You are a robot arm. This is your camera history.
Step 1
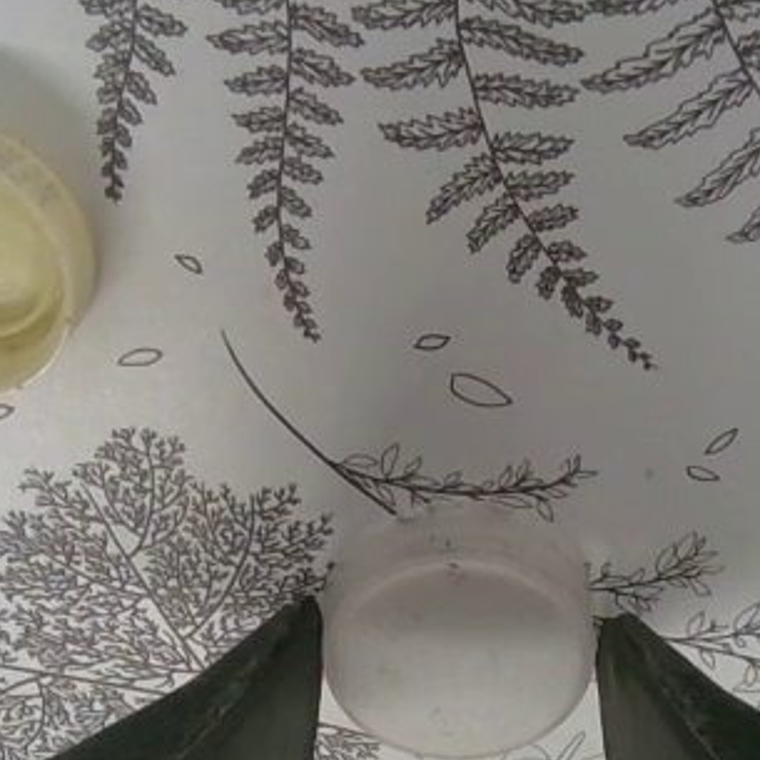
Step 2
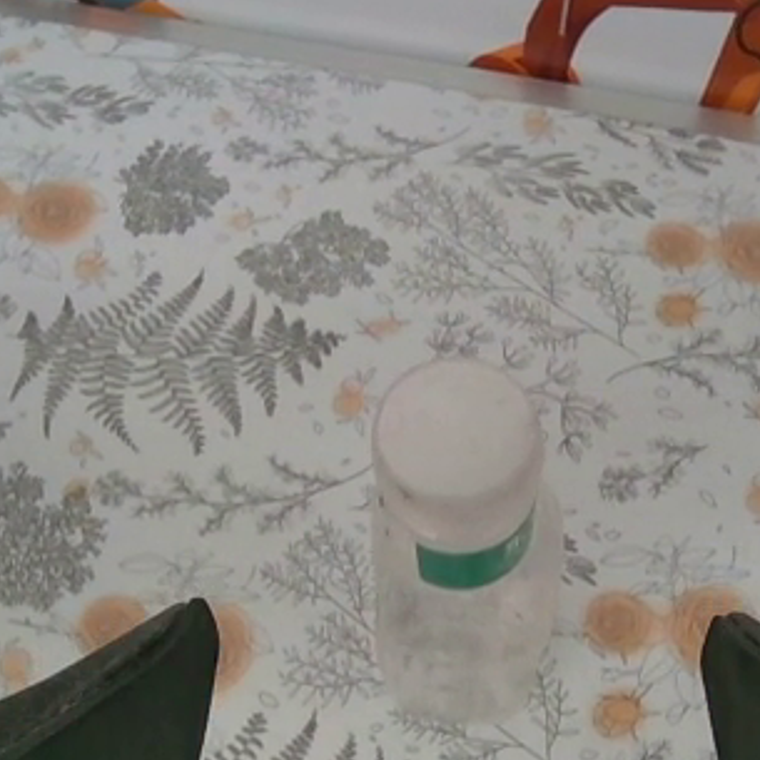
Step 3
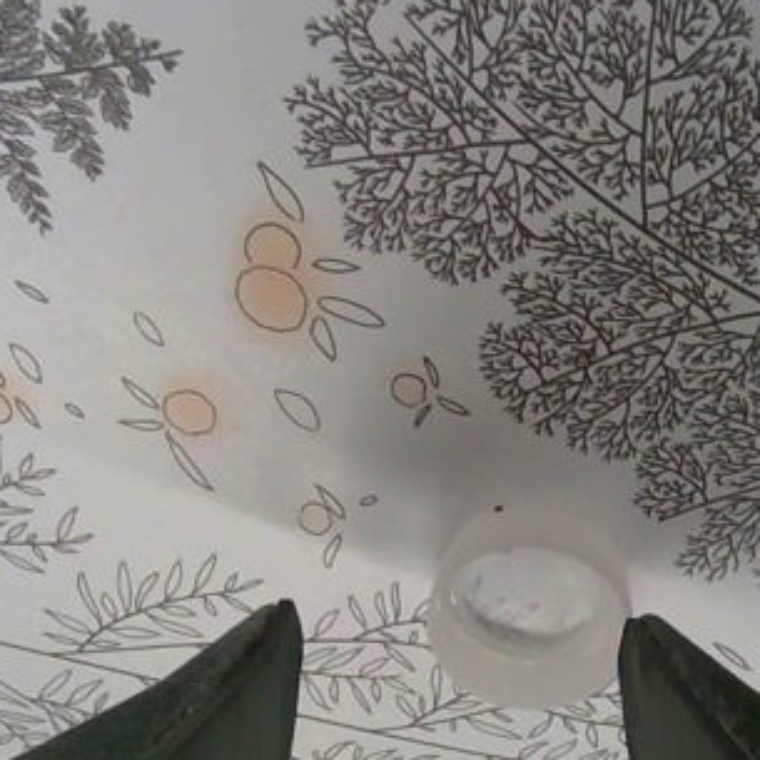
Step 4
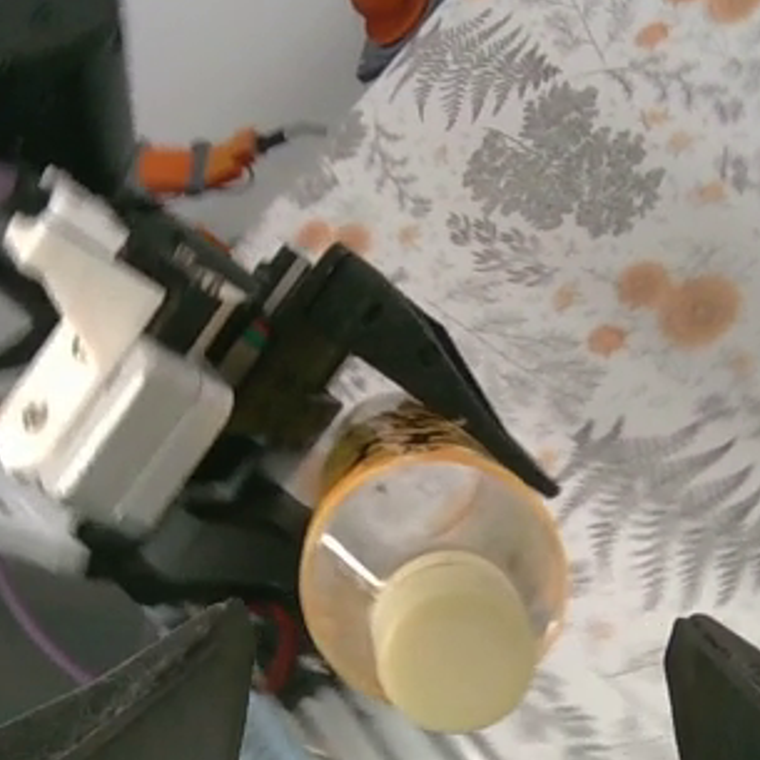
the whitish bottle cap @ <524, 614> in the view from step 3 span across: 3.4 cm
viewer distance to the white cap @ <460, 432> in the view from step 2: 22.9 cm
